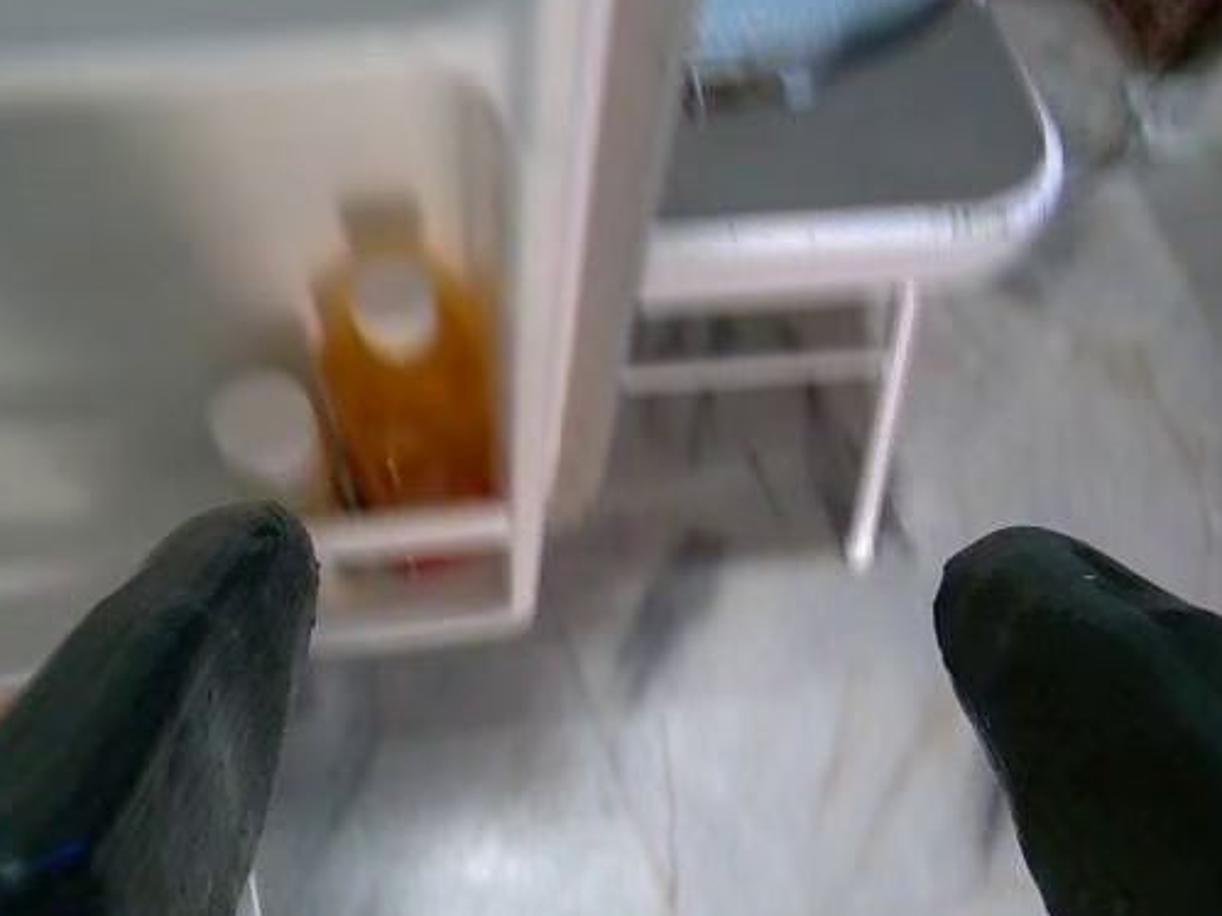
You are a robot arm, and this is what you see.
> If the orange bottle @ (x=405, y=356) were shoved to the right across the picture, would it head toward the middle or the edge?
the middle
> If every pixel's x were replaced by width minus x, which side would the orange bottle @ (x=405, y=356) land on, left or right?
right
